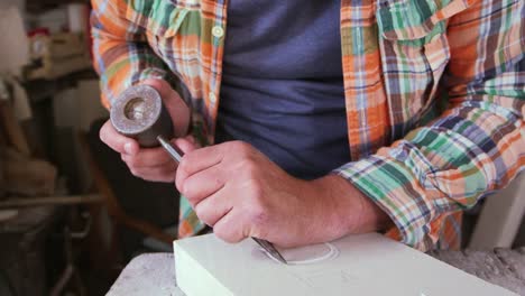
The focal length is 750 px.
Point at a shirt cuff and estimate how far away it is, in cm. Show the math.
Position in the image: (395, 197)
Edge pixels: (361, 159), (435, 243)
Apparent size = √((435 - 361)² + (243 - 159)²) = 112 px
True size ≈ 9.5 cm
Depth = focal length · true size / apparent size = 750 · 9.5 / 112 = 63.6 cm
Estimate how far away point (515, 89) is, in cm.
67.8
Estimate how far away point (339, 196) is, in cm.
62.5
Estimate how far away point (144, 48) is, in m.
0.821
